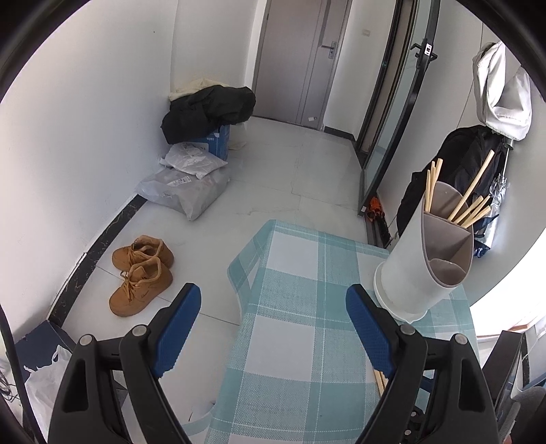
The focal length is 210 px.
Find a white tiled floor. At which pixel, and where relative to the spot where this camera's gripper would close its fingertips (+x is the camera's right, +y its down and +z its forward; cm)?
(266, 178), offset (-3.5, -36.8, 111.6)

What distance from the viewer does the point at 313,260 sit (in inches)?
12.35

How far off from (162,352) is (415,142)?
1.147 metres

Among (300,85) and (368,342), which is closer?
(368,342)

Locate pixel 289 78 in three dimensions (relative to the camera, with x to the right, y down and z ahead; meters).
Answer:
(0.181, -1.673, 1.831)

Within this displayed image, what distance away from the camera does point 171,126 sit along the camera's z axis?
0.787 meters

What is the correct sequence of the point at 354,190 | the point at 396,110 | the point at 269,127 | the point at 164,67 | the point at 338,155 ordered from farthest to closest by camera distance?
the point at 269,127 → the point at 338,155 → the point at 354,190 → the point at 396,110 → the point at 164,67

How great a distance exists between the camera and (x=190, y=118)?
79.1cm

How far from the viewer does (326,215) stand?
108.4 cm

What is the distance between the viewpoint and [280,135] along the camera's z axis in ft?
6.015

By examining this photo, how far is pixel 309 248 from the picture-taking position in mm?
329

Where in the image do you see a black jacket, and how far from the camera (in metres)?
(208,113), 0.832 metres

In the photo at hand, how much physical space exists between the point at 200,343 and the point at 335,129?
2.399 metres

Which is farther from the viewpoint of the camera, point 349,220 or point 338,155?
point 338,155

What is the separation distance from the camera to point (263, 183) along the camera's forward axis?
1.201m

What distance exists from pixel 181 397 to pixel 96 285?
0.526 meters

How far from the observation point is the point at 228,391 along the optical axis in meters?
0.167

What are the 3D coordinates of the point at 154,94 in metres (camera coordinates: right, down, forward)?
(-0.554, -0.653, 0.715)

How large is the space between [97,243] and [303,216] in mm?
976
